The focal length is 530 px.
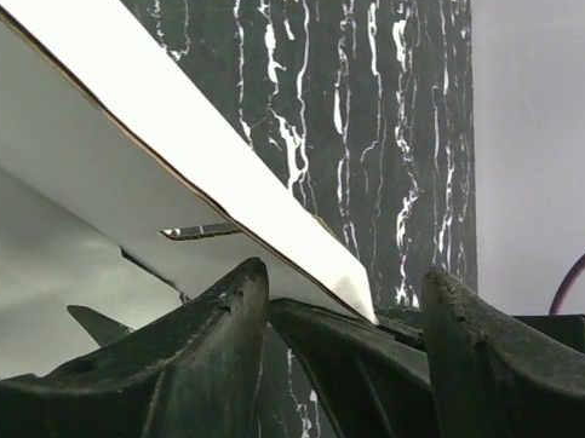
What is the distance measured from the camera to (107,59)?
93 mm

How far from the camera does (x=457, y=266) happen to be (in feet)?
1.78

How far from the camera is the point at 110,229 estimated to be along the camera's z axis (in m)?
0.17

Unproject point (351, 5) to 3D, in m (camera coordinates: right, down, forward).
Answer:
(0.040, -0.140, 0.339)

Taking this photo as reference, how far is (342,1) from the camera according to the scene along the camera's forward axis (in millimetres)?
328

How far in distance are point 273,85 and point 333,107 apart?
0.208ft

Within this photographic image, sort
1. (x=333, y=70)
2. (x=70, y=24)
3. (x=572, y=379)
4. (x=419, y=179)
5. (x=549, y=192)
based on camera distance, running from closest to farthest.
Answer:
1. (x=572, y=379)
2. (x=70, y=24)
3. (x=333, y=70)
4. (x=419, y=179)
5. (x=549, y=192)

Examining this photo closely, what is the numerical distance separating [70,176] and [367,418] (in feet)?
0.47

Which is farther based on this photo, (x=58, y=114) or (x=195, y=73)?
(x=195, y=73)

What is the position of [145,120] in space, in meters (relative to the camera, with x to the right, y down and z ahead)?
(-0.027, -0.019, 0.102)

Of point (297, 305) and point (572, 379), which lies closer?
point (572, 379)

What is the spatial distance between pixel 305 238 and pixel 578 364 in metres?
0.09

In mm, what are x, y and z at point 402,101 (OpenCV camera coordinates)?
(89, -95, 414)

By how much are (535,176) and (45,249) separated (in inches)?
22.52

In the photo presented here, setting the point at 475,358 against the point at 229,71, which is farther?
the point at 229,71

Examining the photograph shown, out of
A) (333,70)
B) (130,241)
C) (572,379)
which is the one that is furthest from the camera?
(333,70)

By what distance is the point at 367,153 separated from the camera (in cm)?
35.9

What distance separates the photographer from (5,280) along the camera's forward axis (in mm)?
156

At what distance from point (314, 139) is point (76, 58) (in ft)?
0.71

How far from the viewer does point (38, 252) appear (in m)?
0.17

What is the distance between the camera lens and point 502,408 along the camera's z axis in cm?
6.6

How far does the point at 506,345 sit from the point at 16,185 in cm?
14.0

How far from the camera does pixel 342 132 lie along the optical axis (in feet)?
1.07
